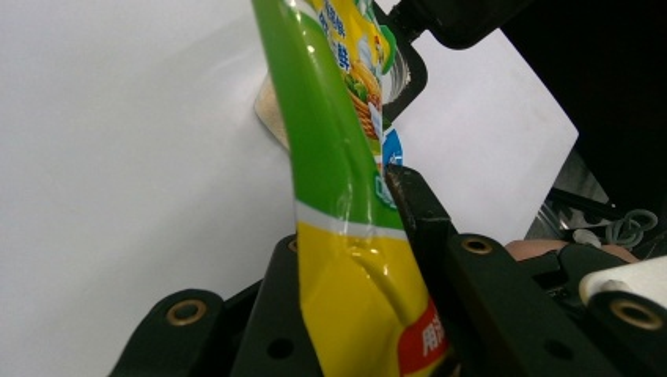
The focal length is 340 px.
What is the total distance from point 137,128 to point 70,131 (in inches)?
1.35

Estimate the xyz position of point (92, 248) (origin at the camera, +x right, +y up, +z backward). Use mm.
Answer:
(-134, -33, -187)

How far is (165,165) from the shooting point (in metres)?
0.212

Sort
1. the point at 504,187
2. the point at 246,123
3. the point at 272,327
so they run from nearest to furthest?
the point at 272,327
the point at 246,123
the point at 504,187

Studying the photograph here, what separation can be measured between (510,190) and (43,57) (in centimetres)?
37.7

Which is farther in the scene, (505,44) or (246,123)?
(505,44)

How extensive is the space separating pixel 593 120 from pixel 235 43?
132.4 cm

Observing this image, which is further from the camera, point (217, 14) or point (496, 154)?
point (496, 154)

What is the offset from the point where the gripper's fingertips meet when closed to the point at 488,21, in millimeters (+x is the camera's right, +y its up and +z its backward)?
(71, 90, -67)

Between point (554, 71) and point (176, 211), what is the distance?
1.294m

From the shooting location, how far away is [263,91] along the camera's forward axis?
0.797ft

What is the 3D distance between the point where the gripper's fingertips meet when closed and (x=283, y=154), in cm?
14.4

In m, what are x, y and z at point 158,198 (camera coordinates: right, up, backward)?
(-0.106, -0.006, -0.206)

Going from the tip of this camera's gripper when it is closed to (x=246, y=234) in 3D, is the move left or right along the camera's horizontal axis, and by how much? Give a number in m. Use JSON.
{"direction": "left", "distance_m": 0.067}

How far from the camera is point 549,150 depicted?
0.370 m

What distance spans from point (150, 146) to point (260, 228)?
0.085 m

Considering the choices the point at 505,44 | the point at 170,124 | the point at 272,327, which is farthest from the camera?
the point at 505,44

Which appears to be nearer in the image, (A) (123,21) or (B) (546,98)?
(A) (123,21)

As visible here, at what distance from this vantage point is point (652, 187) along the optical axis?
1154 mm

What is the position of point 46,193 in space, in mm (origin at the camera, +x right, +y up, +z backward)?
(-156, -3, -184)

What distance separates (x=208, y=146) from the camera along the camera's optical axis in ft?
0.738

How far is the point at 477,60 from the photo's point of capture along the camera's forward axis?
0.351 meters

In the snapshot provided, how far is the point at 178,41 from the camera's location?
231 millimetres

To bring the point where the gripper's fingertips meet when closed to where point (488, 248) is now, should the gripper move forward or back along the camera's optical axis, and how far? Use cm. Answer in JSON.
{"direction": "back", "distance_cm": 3.7}

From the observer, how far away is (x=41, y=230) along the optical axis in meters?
0.180

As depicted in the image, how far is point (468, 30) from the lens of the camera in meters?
0.188

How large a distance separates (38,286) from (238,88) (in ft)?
0.534
